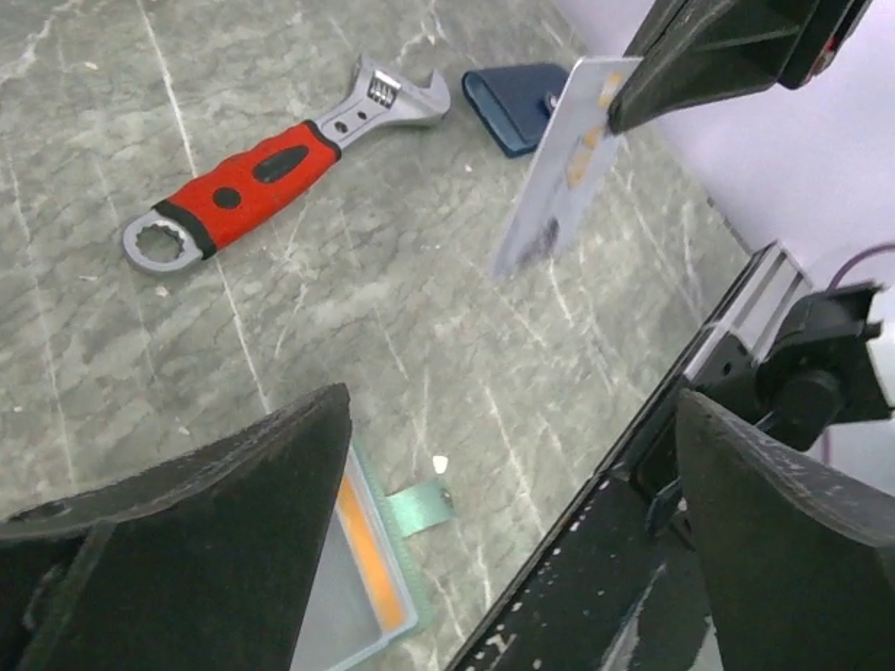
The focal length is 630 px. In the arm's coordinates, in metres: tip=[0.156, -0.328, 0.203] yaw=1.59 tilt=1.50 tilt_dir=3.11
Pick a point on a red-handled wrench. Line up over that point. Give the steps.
Red-handled wrench: at (259, 180)
Spot straight below the gripper: (275, 555)
Gap right in the image ≈ -0.059 m
Gap up in the image ≈ 0.178 m
Image right, in the arm's axes = (cos(yaw), sin(yaw)) = (cos(1.59), sin(1.59)) = (-0.019, 1.000)
Image up, in the arm's axes = (-sin(yaw), cos(yaw)) = (-1.000, -0.019)
Move = gap right × image right + gap up × image up = -0.059 × (-0.019, 1.000) + 0.178 × (-1.000, -0.019) = (-0.177, -0.062) m
Goal = tip + move = (0.156, -0.328) + (-0.177, -0.062) = (-0.021, -0.390) m
Length of the move = √((-0.177)² + (-0.062)²) = 0.188 m
Lined up before the move (within 0.02 m)? 0.188 ≥ 0.02, so no
